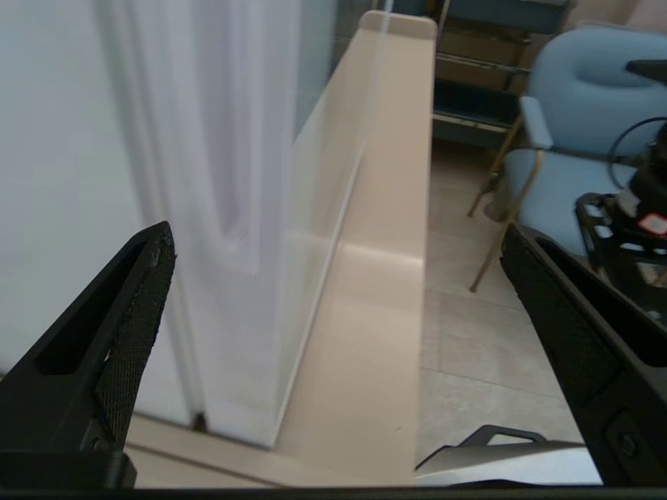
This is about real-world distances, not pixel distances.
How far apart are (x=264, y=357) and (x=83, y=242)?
3.44 inches

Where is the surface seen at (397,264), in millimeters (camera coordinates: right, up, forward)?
(58, -13, 425)

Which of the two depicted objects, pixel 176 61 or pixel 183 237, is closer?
pixel 176 61

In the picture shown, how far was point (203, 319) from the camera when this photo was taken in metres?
0.182

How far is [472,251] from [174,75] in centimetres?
188.8

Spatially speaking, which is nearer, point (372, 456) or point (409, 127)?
point (372, 456)

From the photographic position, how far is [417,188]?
518mm

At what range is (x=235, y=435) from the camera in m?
0.260

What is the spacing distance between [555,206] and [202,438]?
4.541ft

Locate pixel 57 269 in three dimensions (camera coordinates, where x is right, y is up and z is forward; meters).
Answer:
(-0.112, -0.008, 0.176)

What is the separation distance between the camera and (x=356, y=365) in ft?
1.116

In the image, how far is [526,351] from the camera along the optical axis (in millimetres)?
1582

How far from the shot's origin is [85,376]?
7.4cm

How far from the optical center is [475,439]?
1082 mm

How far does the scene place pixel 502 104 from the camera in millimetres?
2184

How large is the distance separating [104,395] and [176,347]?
13.2 cm

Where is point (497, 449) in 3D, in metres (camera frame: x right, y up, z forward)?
(0.373, -0.458, 1.061)

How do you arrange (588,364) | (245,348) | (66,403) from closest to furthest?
(66,403), (588,364), (245,348)

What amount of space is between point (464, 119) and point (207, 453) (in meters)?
2.130

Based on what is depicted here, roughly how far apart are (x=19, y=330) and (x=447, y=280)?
164.6cm

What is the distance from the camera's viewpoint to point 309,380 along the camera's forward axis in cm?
32.5

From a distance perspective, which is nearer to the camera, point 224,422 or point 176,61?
point 176,61

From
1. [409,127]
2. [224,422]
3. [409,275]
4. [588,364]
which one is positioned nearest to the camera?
[588,364]
